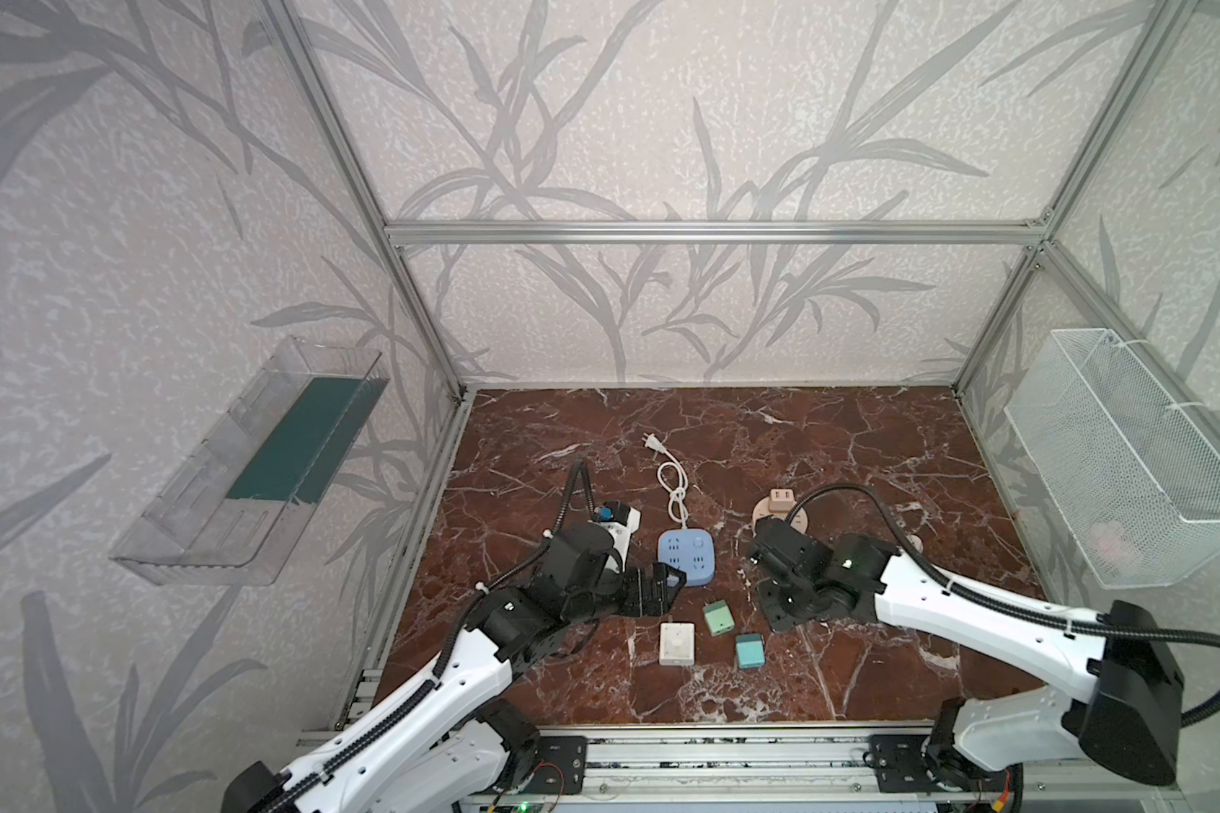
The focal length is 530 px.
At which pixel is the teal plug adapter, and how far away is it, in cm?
(751, 649), 83.9 cm
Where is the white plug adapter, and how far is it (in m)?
(677, 643), 0.839 m
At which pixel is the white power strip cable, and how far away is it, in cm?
(673, 476), 108.1 cm
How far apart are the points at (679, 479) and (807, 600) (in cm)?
48.4
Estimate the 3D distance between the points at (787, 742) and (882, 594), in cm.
40.1
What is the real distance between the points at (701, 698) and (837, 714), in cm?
20.5
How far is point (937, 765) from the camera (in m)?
0.659
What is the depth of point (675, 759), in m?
0.776
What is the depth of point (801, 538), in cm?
61.8
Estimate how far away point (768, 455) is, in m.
1.122
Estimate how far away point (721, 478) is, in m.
1.082
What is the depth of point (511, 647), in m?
0.521
